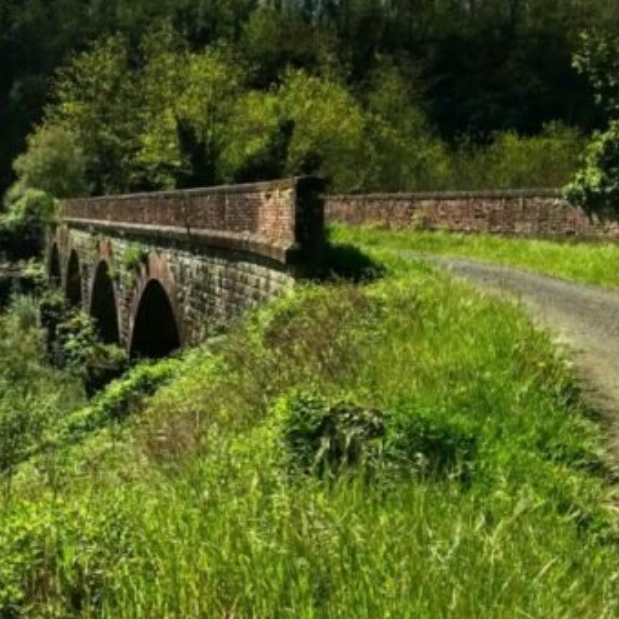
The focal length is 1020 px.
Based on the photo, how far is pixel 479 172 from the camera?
44.0 meters

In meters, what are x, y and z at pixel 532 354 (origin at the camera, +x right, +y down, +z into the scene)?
(1.57, 0.31, 7.26)

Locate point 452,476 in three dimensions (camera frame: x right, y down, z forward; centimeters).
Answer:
(66, 77, 473)

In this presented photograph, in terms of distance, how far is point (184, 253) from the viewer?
15.0 m

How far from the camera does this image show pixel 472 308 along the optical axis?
8776 mm

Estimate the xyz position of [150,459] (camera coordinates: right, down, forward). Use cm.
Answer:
(-97, 91, 613)

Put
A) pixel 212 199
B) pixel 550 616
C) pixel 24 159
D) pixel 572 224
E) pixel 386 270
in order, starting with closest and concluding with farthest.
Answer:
pixel 550 616 → pixel 386 270 → pixel 212 199 → pixel 572 224 → pixel 24 159

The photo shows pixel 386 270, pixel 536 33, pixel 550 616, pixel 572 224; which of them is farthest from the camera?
pixel 536 33

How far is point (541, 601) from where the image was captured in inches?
138

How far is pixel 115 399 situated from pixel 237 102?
31.7 m

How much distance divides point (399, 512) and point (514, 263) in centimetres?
1417

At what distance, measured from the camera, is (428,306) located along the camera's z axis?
8.78 m

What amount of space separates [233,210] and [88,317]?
11.5 meters

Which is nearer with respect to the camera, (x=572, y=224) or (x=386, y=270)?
(x=386, y=270)

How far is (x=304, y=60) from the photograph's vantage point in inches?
2738

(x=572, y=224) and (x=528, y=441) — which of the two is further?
(x=572, y=224)

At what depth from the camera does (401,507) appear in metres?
4.33

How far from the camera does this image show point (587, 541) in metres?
4.28

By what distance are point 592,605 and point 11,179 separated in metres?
75.2

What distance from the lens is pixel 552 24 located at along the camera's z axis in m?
76.0

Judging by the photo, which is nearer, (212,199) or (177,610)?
(177,610)

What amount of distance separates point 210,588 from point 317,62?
65.7 m

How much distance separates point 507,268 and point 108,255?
31.1 feet
